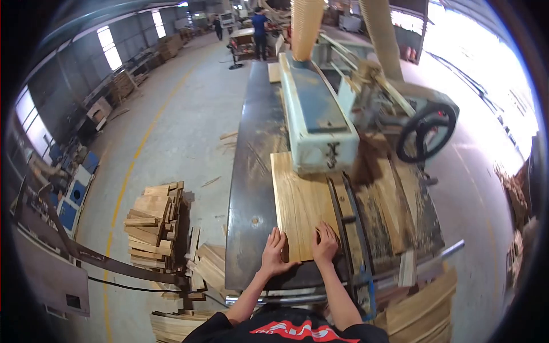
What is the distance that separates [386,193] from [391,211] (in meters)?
0.089

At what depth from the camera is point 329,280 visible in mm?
460

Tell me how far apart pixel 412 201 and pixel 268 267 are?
68.2 centimetres

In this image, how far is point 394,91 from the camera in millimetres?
395

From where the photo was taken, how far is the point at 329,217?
63.5 cm

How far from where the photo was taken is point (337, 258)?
0.557 metres

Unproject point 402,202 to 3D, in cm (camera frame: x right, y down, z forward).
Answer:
(55.4, 12.0, 60.0)

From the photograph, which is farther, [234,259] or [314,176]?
[314,176]

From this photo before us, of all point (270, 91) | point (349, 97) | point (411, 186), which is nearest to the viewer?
point (349, 97)

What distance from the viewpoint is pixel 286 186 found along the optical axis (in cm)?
74.1

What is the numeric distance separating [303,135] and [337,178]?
0.259 metres

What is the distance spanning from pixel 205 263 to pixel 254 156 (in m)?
1.028

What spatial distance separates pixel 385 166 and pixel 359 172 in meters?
0.143

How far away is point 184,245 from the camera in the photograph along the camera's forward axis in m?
1.399

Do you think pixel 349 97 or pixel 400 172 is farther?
pixel 400 172

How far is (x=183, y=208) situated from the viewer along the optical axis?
1570mm

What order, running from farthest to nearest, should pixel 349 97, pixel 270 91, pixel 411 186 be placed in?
pixel 270 91 → pixel 411 186 → pixel 349 97

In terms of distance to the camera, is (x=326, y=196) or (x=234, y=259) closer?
(x=234, y=259)

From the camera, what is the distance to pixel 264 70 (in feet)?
4.784

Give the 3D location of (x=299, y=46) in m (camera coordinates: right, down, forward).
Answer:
(0.134, -0.653, 0.711)

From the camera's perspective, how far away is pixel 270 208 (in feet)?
2.309

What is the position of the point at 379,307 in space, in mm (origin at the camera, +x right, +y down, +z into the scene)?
(498, 622, 534)

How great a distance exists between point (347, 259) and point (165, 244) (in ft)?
4.091
